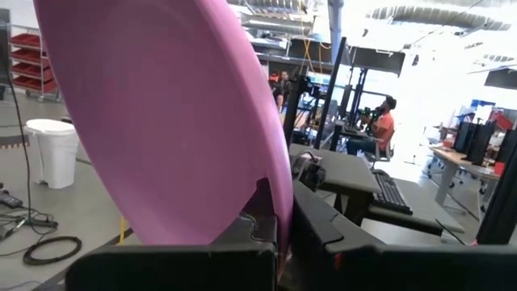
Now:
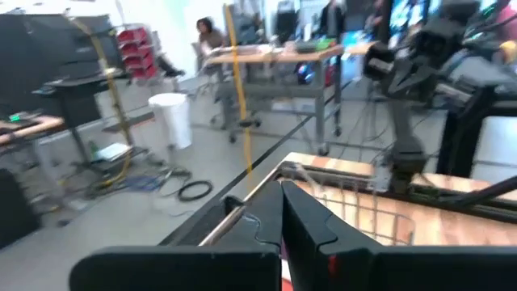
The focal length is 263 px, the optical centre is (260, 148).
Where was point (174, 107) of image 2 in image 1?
[59, 139]
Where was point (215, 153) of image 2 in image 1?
[99, 202]
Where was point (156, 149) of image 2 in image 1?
[15, 186]
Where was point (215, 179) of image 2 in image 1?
[87, 236]
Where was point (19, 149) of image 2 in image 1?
out of view
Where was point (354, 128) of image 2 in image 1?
hidden
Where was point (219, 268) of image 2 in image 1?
on the gripper
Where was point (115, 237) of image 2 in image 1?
out of view
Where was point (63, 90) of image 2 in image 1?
out of view
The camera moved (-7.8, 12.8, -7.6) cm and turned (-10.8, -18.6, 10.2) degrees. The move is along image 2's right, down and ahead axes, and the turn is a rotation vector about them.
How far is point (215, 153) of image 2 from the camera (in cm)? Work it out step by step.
In image 1: (99, 202)
Lens distortion: small
Without the rotation = (99, 202) rotated by (10.8, 18.6, -10.2) degrees = (208, 165)
Disparity in y = 165 - 153 = 12 px
Pixels from centre = 165 - 148 = 17 px
Depth = (focal length * move down - pixels from centre * move ahead) / disparity = (263 * 12.8 - 17 * (-7.6)) / 12 = (3366.4 - (-129.2)) / 12 = 3495.6 / 12 = 291.3 cm
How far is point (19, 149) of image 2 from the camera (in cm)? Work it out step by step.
In image 1: out of view, so can't triangulate
Estimated depth: about 204.3 cm
